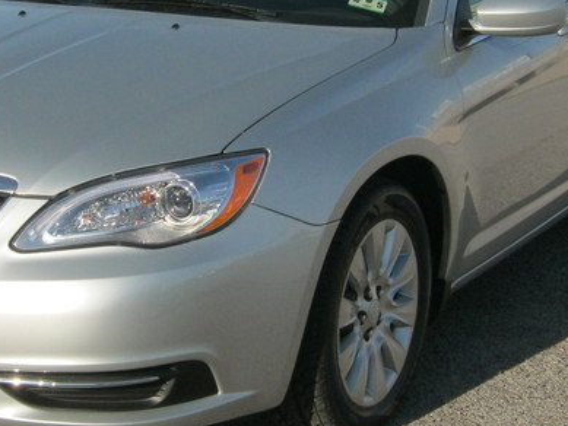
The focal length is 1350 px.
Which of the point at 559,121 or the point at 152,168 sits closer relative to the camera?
the point at 152,168

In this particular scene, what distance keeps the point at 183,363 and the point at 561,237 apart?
2.99 metres

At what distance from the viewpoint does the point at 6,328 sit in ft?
9.72

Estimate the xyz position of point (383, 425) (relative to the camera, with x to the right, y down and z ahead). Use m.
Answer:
(0.26, 0.57, 3.70)

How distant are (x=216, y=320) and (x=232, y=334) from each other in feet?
0.22

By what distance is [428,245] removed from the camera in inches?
150

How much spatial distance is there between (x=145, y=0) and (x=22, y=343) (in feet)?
5.15

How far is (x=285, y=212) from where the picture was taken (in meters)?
3.16

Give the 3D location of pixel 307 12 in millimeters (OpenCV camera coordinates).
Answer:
(71, -600, 4021)

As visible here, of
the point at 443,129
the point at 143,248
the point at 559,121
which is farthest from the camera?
the point at 559,121

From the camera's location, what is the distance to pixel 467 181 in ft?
13.0

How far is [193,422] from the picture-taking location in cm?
314

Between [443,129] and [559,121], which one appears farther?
[559,121]

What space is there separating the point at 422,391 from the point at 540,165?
952 millimetres

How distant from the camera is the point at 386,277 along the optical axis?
3.64 metres

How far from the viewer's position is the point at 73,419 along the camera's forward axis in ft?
10.0

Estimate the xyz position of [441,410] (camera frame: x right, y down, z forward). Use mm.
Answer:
(438, 550, 3880)

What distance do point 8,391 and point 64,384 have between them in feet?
0.44

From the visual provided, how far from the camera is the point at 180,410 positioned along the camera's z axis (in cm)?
311

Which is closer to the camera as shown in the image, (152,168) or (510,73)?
(152,168)

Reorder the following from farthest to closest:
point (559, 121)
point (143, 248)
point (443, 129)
point (559, 121), point (443, 129), point (143, 248)

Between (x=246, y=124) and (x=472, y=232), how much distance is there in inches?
43.1

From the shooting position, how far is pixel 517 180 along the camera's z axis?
4.34 m
